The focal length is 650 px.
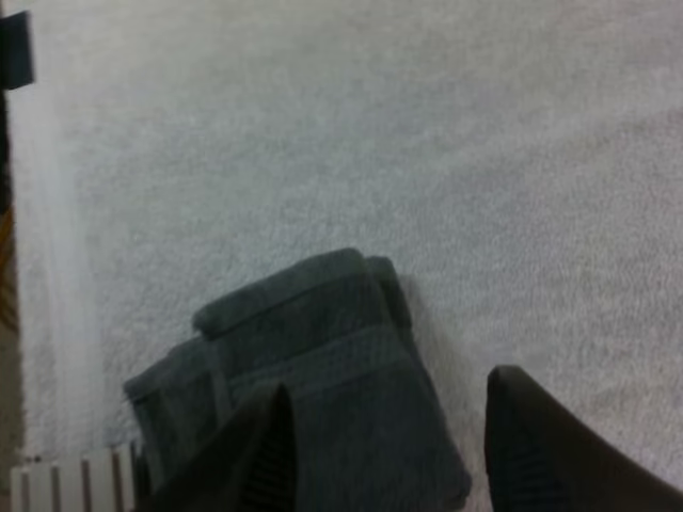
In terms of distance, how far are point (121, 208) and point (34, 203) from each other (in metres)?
0.055

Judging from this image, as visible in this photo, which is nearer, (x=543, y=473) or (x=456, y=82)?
(x=543, y=473)

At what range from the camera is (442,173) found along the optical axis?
35.6 centimetres

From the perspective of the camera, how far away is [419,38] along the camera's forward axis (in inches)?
14.70

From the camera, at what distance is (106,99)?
388 mm

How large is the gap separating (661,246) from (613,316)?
0.044m

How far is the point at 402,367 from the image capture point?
0.303 metres

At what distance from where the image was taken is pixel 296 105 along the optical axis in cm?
37.5

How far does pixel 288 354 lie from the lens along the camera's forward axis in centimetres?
31.3

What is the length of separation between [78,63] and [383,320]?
247mm

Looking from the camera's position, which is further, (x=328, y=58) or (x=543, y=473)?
(x=328, y=58)

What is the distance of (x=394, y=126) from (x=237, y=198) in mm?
97

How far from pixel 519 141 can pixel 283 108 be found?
0.134 metres

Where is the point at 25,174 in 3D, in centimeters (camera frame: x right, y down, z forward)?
(-19.7, -5.6, 39.1)

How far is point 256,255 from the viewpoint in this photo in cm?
36.2

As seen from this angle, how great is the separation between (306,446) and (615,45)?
26.9cm

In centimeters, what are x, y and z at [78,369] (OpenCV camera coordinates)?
(-14.7, 5.4, 34.9)

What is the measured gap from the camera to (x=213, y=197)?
369 mm

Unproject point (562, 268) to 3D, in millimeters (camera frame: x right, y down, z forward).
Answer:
(108, 0, 339)

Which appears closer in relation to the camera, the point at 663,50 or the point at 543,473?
the point at 543,473

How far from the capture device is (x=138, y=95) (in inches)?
15.20
